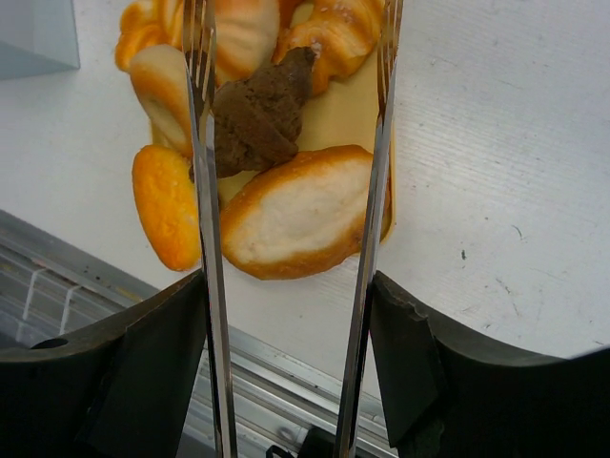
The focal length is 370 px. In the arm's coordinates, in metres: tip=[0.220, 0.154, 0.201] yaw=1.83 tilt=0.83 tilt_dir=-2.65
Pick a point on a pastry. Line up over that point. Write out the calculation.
Pastry: at (293, 223)
Spot straight below the gripper: (338, 243)
Error right in the image ≈ -0.033 m
Error up in the image ≈ 0.014 m
Image right, in the arm's axes = (cos(yaw), sin(yaw)) = (cos(1.83), sin(1.83)) = (-0.256, 0.967)
Image up, in the arm's axes = (-sin(yaw), cos(yaw)) = (-0.967, -0.256)
Move = error right · image right + error up · image up = -0.033 · (-0.256, 0.967) + 0.014 · (-0.967, -0.256) = (-0.005, -0.035) m
Target = tip + move = (0.220, 0.154) + (-0.005, -0.035) = (0.215, 0.119) m
Length of the move = √((-0.005)² + (-0.035)²) = 0.035 m
Already lined up (within 0.02 m)? 0.035 ≥ 0.02, so no
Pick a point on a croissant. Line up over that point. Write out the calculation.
Croissant: at (341, 29)
Spot straight below the gripper: (338, 243)
Error right in the image ≈ -0.002 m
Error up in the image ≈ 0.155 m
Image right, in the arm's axes = (cos(yaw), sin(yaw)) = (cos(1.83), sin(1.83)) = (-0.256, 0.967)
Image up, in the arm's axes = (-sin(yaw), cos(yaw)) = (-0.967, -0.256)
Move = error right · image right + error up · image up = -0.002 · (-0.256, 0.967) + 0.155 · (-0.967, -0.256) = (-0.149, -0.042) m
Target = tip + move = (0.220, 0.154) + (-0.149, -0.042) = (0.071, 0.112) m
Length of the move = √((-0.149)² + (-0.042)²) = 0.155 m
Already lined up (within 0.02 m)? 0.155 ≥ 0.02, so no
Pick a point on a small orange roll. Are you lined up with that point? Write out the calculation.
Small orange roll: at (164, 188)
Spot straight below the gripper: (338, 243)
Error right in the image ≈ -0.147 m
Error up in the image ≈ 0.040 m
Image right, in the arm's axes = (cos(yaw), sin(yaw)) = (cos(1.83), sin(1.83)) = (-0.256, 0.967)
Image up, in the arm's axes = (-sin(yaw), cos(yaw)) = (-0.967, -0.256)
Move = error right · image right + error up · image up = -0.147 · (-0.256, 0.967) + 0.040 · (-0.967, -0.256) = (-0.001, -0.152) m
Target = tip + move = (0.220, 0.154) + (-0.001, -0.152) = (0.219, 0.002) m
Length of the move = √((-0.001)² + (-0.152)²) = 0.152 m
Lined up (within 0.02 m)? 0.152 ≥ 0.02, so no
